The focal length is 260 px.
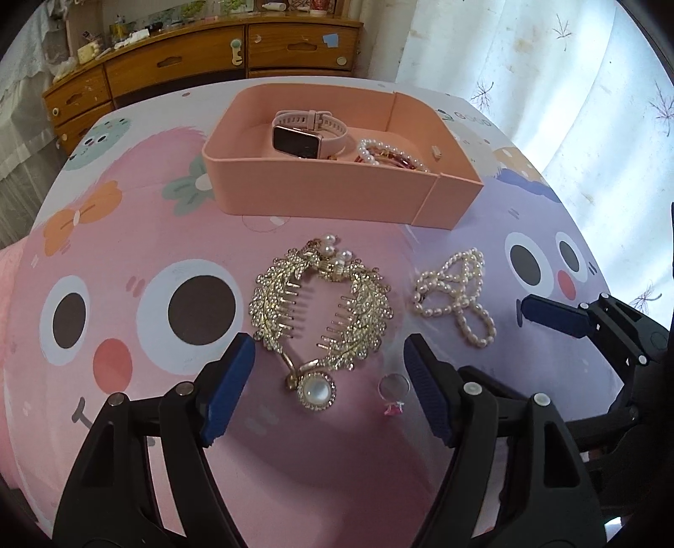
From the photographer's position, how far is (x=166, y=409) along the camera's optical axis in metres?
0.058

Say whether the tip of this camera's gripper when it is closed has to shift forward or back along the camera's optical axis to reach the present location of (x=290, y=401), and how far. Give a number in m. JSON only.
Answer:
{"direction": "back", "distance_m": 0.018}

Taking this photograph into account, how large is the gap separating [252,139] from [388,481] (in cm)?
26.6

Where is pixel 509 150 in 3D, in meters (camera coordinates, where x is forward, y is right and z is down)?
(0.294, 0.271, -0.172)

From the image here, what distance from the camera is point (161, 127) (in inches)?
8.62

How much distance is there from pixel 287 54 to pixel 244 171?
747 millimetres

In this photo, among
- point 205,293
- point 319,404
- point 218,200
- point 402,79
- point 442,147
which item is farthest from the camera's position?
point 402,79

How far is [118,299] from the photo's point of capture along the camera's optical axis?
0.400 feet

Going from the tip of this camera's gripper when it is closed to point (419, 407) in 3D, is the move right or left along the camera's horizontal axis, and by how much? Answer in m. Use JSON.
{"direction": "right", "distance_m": 0.047}

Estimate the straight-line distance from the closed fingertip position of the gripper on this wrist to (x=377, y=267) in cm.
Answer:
5.1

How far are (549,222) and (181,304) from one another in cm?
36.2

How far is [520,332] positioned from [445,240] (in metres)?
0.091

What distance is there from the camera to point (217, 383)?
0.075 metres

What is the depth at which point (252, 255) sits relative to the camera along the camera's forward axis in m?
0.151

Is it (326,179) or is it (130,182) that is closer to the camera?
(326,179)

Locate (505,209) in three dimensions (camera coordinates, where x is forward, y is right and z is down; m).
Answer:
(0.212, 0.175, -0.055)

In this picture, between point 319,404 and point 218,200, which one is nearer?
point 319,404

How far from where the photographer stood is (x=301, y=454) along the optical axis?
0.323ft

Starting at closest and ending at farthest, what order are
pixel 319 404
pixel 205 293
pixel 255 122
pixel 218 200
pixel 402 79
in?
pixel 319 404
pixel 205 293
pixel 218 200
pixel 255 122
pixel 402 79

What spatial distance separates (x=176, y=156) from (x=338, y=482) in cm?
27.0

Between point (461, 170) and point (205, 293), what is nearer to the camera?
point (205, 293)

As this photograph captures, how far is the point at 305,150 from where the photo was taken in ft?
0.629

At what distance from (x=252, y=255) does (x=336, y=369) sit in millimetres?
82

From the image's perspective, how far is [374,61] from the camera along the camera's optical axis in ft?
1.792

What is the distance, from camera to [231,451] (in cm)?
9.4

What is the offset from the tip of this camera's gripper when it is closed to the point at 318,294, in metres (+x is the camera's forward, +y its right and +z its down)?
(0.012, -0.006, -0.018)

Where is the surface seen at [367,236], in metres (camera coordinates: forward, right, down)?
(0.168, 0.025, -0.018)
